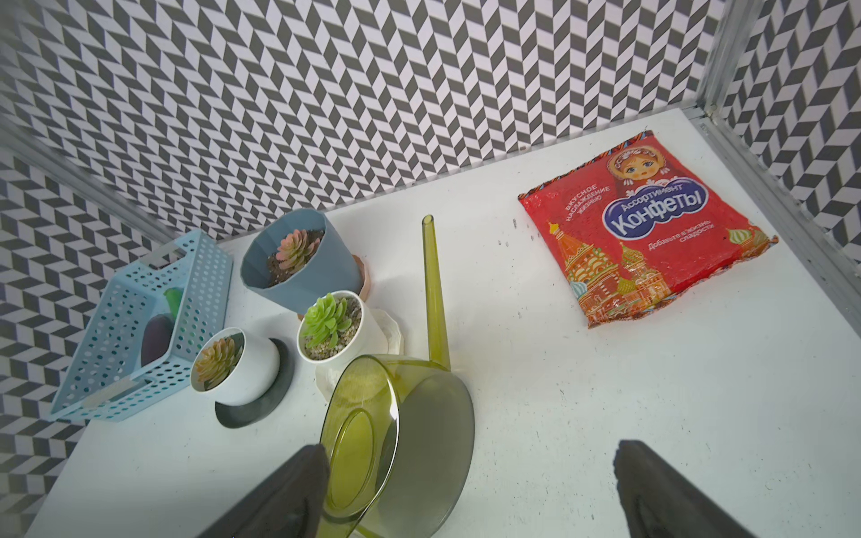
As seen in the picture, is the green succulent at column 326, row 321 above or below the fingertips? above
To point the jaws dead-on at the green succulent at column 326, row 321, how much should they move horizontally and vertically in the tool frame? 15.8 cm to the left, then 11.5 cm down
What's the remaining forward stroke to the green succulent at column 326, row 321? 24.1 cm
